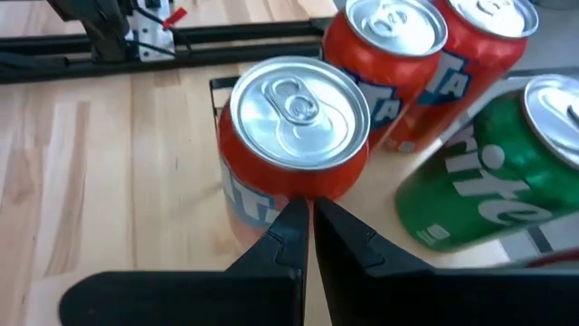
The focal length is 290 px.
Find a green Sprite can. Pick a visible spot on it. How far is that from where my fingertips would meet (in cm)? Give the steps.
Where the fingertips would meet: at (316, 210), depth ≈ 10.9 cm
Green Sprite can: at (495, 185), depth ≈ 13.9 cm
Ahead = object depth − fingertip depth = 13.9 − 10.9 = 3.0 cm
Right of the fingertips ≈ 8.9 cm
Down from the fingertips ≈ -0.7 cm
Distance = √(ahead² + right² + down²) = √(3.0² + 8.9² + (-0.7)²) = 9.4 cm
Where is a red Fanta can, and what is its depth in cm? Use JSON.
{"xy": [294, 121], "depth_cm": 10.8}
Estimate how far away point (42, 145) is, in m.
0.37
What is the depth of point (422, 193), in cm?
19.0
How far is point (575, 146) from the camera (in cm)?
11.8
